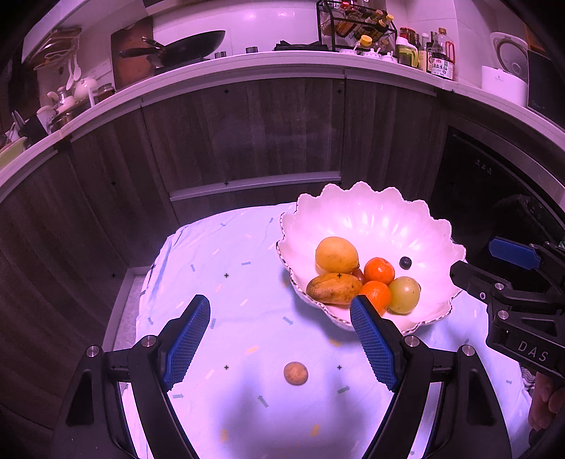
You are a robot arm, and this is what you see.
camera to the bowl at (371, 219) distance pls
373mm
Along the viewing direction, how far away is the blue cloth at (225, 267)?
336mm
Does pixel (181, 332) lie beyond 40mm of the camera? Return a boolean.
True
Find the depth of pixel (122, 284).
807mm
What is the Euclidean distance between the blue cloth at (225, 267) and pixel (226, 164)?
402mm
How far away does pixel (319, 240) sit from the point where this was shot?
355mm
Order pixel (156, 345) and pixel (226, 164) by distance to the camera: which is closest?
Pixel (156, 345)
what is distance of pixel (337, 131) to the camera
578mm
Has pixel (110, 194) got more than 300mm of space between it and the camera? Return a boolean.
True
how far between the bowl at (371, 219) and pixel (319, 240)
110mm
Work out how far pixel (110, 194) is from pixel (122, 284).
440mm
